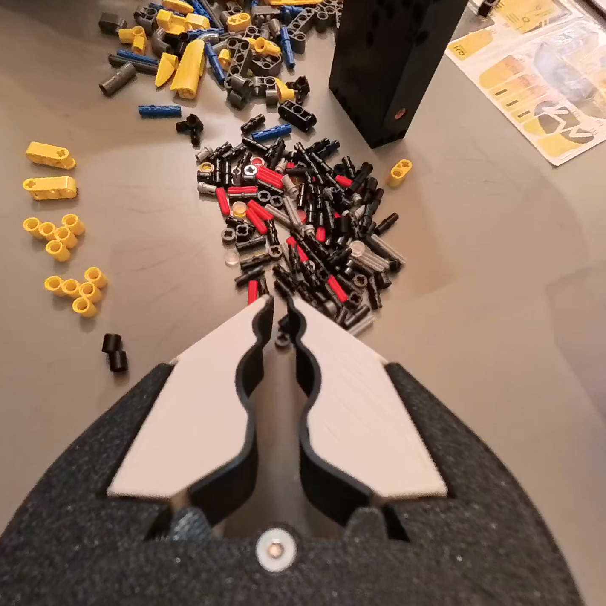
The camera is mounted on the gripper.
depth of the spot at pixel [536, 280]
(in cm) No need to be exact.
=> Approximately 20cm.
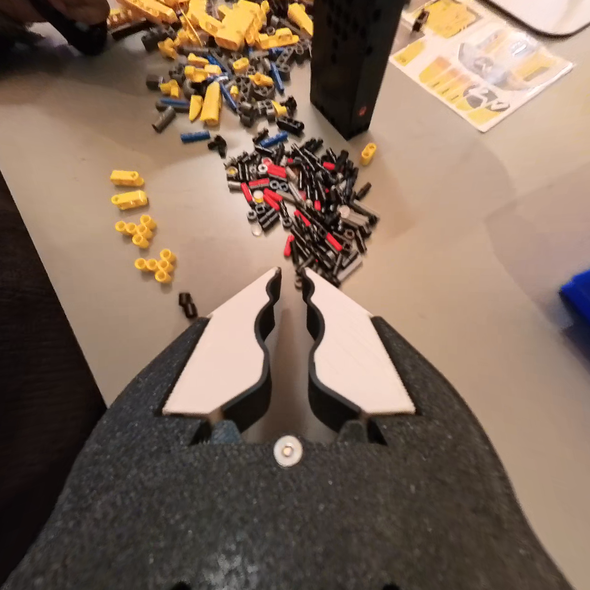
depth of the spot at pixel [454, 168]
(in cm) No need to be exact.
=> Approximately 20cm.
